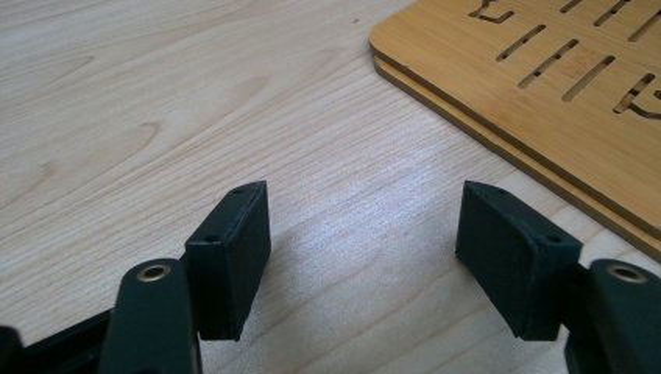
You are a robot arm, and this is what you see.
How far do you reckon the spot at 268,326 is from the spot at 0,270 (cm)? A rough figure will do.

9 centimetres

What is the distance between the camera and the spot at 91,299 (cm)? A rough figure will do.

11 centimetres

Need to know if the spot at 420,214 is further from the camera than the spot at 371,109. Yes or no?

no

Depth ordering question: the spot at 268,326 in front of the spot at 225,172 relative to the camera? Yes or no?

yes

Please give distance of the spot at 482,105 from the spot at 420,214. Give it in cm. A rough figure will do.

5 centimetres

